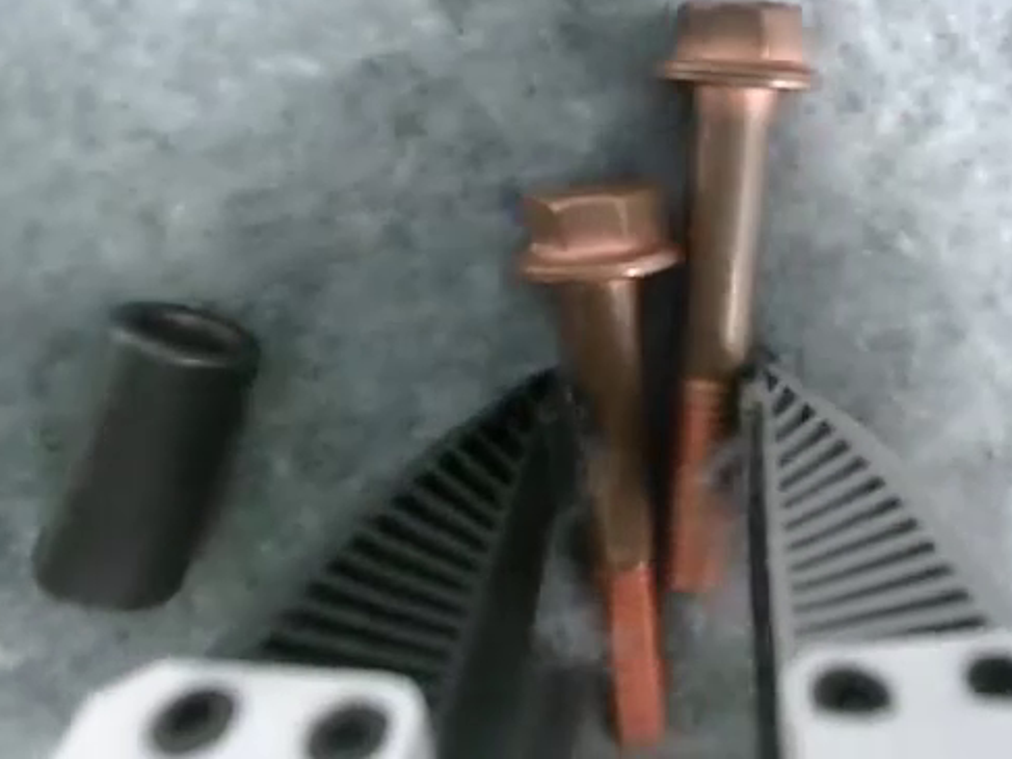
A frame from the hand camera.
- how big is the spare sleeve @ x=148, y=450 lengthwise
Measure in cm. Just the number.
= 3.7
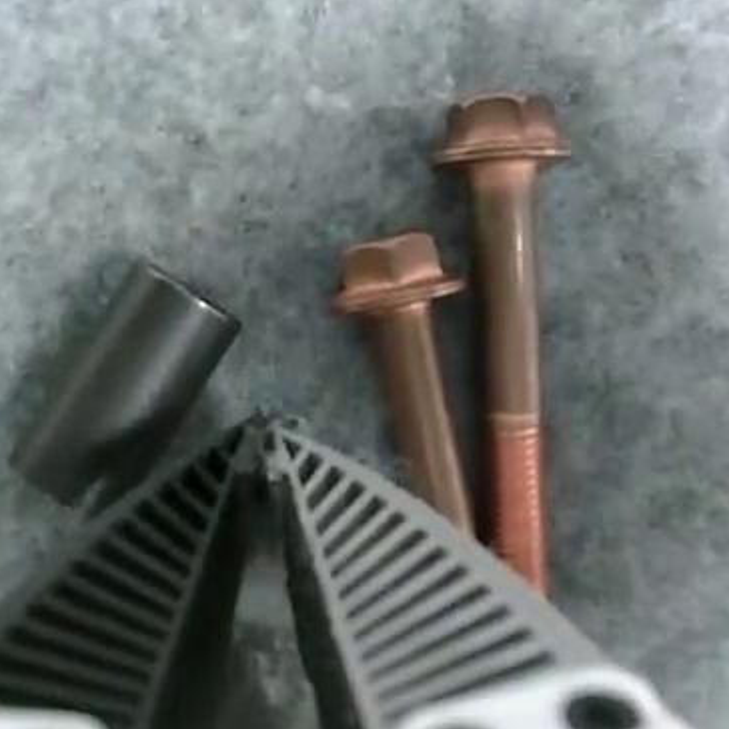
- how big is the loose black sleeve @ x=125, y=381 lengthwise
Measure in cm. Just the number.
= 3.3
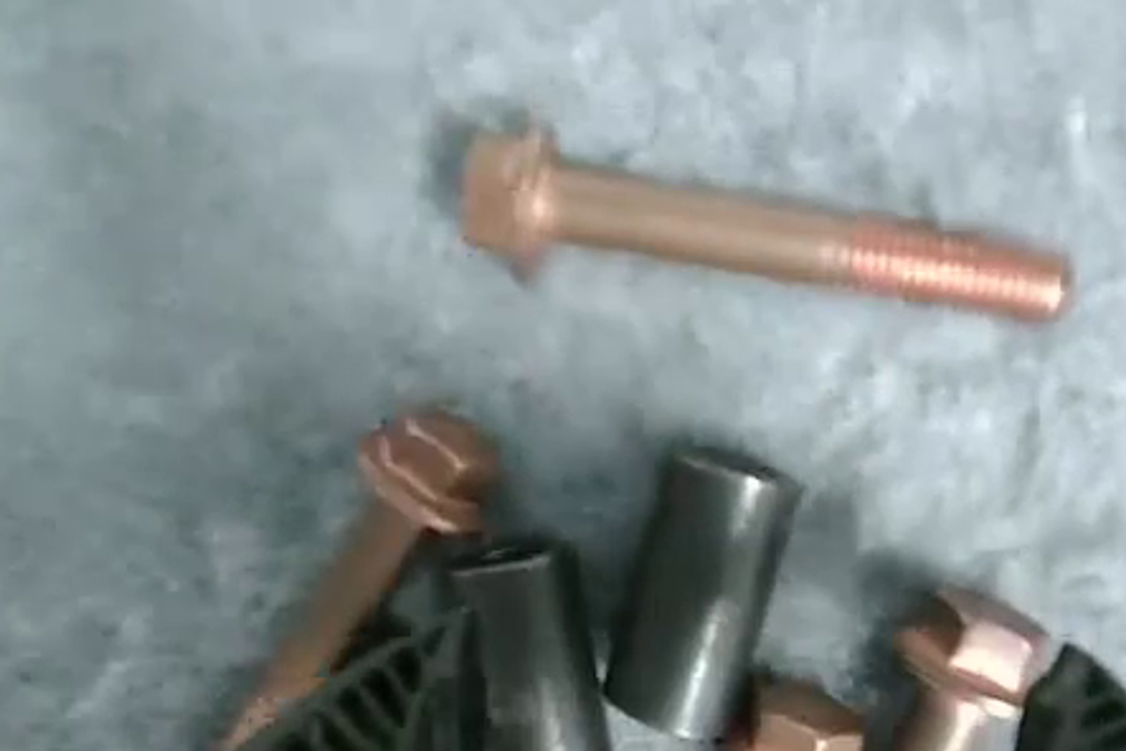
- how big is the sleeve @ x=708, y=594 lengthwise
Measure in cm. Just the number.
= 3.5
